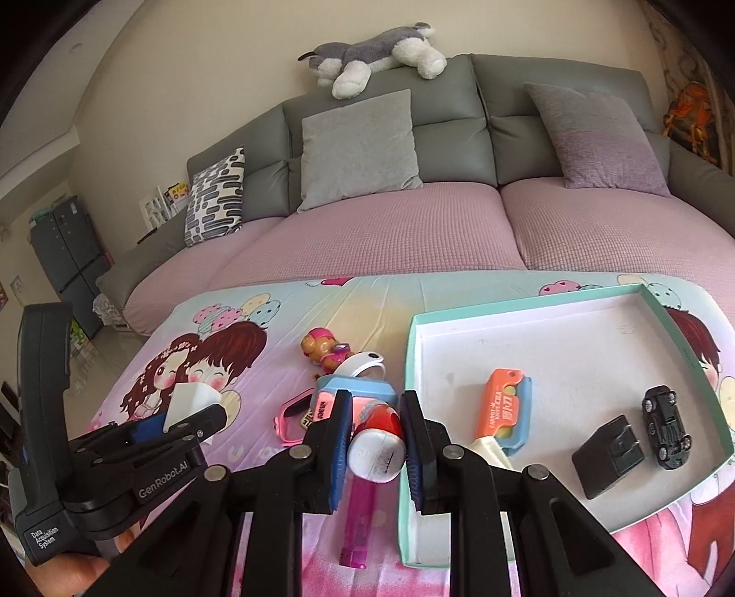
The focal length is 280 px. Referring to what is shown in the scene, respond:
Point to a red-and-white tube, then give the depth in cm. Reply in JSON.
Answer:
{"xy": [378, 447], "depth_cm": 9.0}

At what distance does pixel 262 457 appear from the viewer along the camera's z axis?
237mm

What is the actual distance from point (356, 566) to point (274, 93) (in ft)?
5.424

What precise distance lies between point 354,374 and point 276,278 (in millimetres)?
390

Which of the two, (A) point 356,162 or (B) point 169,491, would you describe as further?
(A) point 356,162

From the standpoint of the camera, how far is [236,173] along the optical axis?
3.116 feet

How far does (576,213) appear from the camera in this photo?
0.424 meters

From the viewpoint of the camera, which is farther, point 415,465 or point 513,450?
point 513,450

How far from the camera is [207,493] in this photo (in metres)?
0.055

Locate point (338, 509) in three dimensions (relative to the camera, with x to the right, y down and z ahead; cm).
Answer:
(-2.7, 14.5, 18.7)

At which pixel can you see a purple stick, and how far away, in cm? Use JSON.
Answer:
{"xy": [356, 523], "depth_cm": 16.9}

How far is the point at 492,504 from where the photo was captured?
0.174 ft

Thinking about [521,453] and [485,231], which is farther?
[485,231]

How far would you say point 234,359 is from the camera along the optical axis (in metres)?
0.355

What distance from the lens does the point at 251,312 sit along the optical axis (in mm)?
436

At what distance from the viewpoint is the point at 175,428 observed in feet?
0.414

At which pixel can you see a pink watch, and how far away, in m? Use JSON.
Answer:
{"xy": [291, 411], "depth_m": 0.262}

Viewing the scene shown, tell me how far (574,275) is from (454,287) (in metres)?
0.173

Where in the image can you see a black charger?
(608,454)

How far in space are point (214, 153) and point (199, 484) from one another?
5.128 feet

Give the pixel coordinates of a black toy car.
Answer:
(665, 425)

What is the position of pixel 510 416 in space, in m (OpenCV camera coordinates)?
(0.101, 0.067, 0.182)

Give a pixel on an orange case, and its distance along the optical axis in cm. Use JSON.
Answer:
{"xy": [503, 409], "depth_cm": 18.8}
